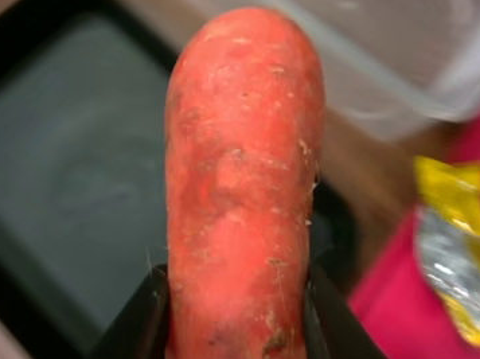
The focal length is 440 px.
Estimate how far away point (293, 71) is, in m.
0.10
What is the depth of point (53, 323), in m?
0.27
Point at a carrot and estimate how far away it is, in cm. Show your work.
Location: (245, 100)
Opposite edges: (167, 191), (311, 191)
Size in pixels = 311 − 167 = 144 px
True size ≈ 3.1 cm
Depth = focal length × true size ÷ size in pixels = 440 × 3.1 ÷ 144 = 9.5 cm
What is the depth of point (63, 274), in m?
0.28
